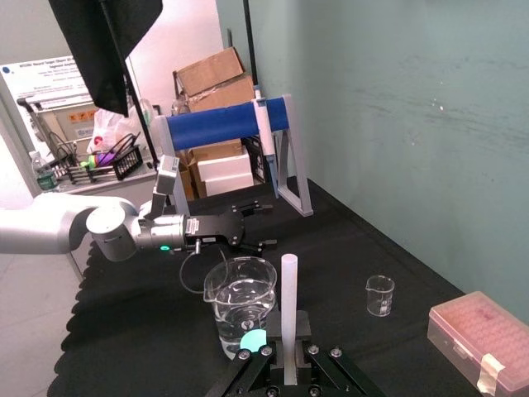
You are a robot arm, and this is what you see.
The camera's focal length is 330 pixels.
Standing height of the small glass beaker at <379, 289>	50mm
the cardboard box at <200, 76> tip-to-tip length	346mm
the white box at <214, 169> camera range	1919mm
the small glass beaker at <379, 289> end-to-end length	61mm
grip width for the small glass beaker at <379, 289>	36mm
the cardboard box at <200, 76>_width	149mm
